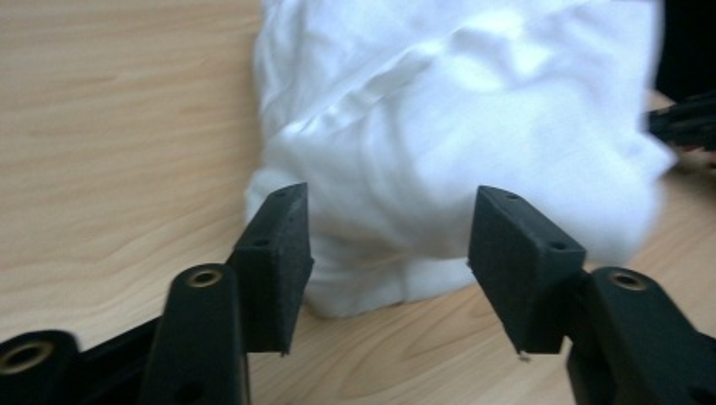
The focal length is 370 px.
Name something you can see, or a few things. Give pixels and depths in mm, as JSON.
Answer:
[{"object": "cloth", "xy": [438, 144], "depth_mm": 116}]

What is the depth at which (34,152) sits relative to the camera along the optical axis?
22.5cm

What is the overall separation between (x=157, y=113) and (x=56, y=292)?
0.456 feet

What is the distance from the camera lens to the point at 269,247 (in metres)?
0.074

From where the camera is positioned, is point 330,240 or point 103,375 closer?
point 103,375

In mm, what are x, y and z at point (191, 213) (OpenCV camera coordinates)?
(-101, 6, 221)

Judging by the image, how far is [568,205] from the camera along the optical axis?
11.8 cm

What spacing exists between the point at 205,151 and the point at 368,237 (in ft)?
0.538

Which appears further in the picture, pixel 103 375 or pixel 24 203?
pixel 24 203

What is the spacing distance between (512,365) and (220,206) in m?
0.193

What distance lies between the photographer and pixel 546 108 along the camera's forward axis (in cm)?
13.4

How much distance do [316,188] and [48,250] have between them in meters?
0.162

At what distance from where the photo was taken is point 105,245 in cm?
19.8

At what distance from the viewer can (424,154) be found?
0.115m

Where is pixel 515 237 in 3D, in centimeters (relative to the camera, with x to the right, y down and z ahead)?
(3.5, 0.8, 8.2)

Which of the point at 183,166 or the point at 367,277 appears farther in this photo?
the point at 183,166

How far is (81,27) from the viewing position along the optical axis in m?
0.310

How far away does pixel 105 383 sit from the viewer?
0.062 metres
